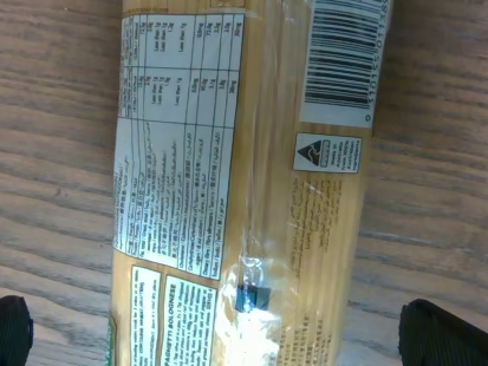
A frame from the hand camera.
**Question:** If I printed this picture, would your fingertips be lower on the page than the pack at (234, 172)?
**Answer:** yes

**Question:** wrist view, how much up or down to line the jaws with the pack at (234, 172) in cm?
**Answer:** up by 2.4 cm

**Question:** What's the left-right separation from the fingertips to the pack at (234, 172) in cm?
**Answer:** right by 0.7 cm

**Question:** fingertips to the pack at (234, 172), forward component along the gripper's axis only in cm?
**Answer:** approx. 3.4 cm

